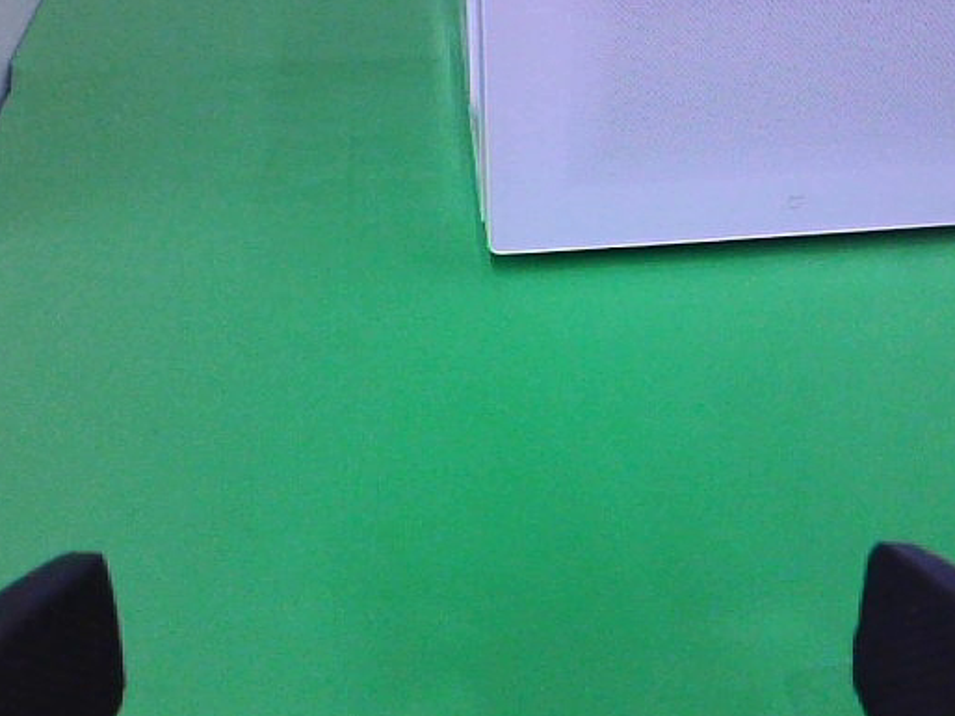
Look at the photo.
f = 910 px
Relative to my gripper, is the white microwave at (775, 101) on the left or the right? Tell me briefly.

To center on the white microwave at (775, 101), the arm must translate right.

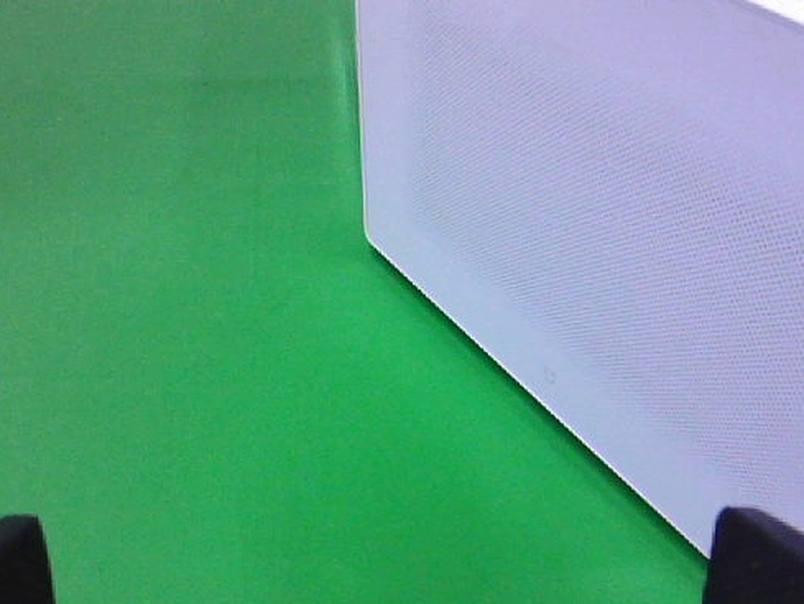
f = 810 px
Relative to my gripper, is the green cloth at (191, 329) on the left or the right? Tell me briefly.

To center on the green cloth at (191, 329), the arm must translate left.

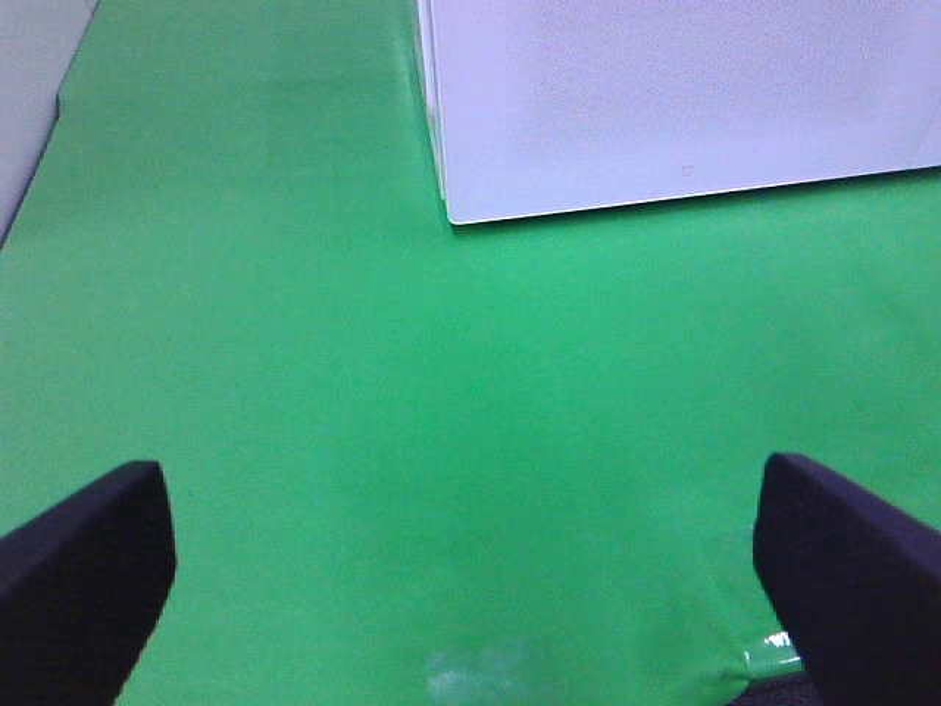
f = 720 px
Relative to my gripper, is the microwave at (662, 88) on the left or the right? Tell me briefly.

To center on the microwave at (662, 88), the arm must translate right.

